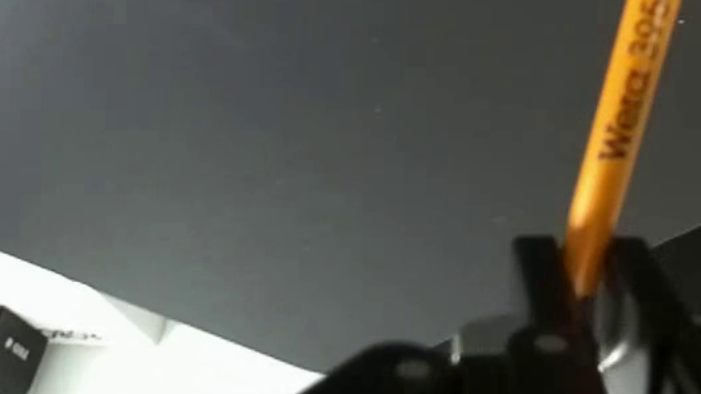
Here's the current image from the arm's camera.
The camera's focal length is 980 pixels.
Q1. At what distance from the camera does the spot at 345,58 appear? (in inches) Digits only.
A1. 19.8

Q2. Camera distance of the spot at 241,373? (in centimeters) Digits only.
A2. 126.8

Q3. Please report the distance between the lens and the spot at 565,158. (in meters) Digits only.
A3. 0.539

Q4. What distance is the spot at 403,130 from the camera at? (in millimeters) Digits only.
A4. 546

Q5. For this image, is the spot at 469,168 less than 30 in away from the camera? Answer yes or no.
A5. yes

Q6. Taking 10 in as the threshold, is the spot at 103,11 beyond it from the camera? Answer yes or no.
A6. yes

